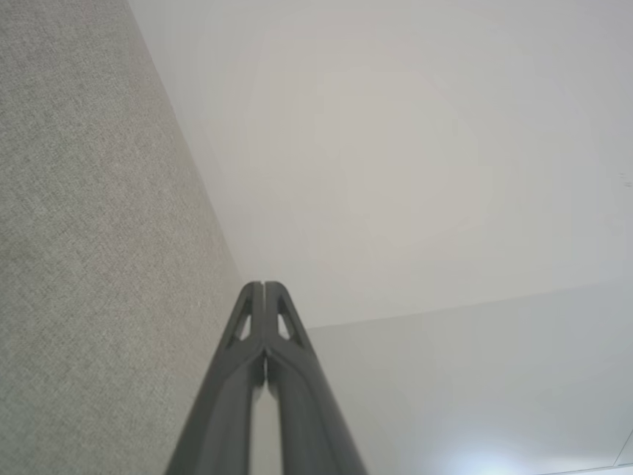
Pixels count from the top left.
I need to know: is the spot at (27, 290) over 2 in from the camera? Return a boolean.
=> True
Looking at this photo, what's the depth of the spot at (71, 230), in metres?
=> 0.178 m.
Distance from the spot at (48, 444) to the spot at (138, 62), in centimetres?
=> 31.9 cm.
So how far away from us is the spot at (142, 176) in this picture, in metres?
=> 0.270 m.
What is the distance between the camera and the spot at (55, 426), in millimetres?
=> 143 mm.
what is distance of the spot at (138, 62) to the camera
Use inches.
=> 12.7 in.
